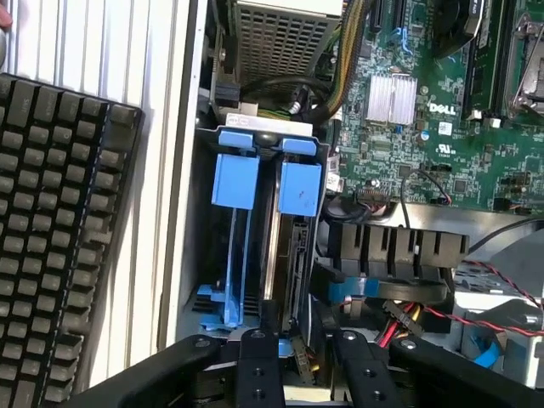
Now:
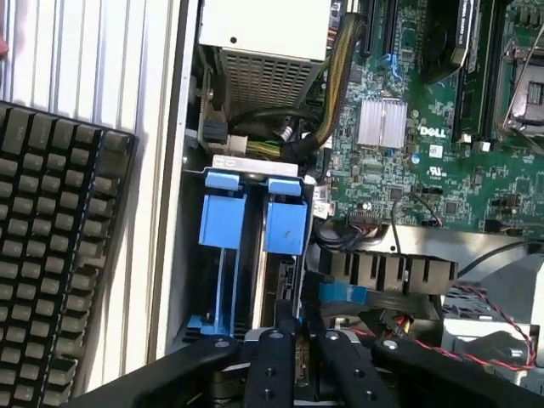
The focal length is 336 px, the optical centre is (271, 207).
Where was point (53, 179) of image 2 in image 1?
[59, 152]
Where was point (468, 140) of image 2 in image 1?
[479, 116]
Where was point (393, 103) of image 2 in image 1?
[403, 78]
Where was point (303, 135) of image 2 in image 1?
[313, 106]
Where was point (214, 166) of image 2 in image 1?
[227, 124]
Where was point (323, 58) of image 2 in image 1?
[339, 13]
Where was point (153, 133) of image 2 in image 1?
[159, 107]
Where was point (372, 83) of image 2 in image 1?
[382, 59]
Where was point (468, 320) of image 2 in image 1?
[479, 294]
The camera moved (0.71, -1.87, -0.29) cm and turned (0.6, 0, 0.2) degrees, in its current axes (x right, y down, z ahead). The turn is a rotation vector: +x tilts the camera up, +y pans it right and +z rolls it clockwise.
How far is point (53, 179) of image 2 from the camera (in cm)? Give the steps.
Same point in image 1: (59, 152)
Lens distortion: small
Without the rotation = (59, 152) rotated by (-0.6, 0, -0.2) degrees = (59, 156)
Disparity in y = 156 - 179 = -23 px
Pixels from centre = 156 - 207 = -51 px
Depth = (focal length * move down - pixels from centre * move ahead) / disparity = (336 * (-1.87) - (-51) * (-0.29)) / (-23) = (-628.32 - 14.79) / (-23) = -643.11 / (-23) = 28.0 cm
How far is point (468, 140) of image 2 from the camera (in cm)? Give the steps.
Same point in image 1: (479, 116)
Lens distortion: small
Without the rotation = (479, 116) rotated by (-0.6, 0, -0.2) degrees = (478, 119)
Disparity in y = 119 - 140 = -21 px
Pixels from centre = 119 - 207 = -88 px
Depth = (focal length * move down - pixels from centre * move ahead) / disparity = (336 * (-1.87) - (-88) * (-0.29)) / (-21) = (-628.32 - 25.52) / (-21) = -653.84 / (-21) = 31.1 cm
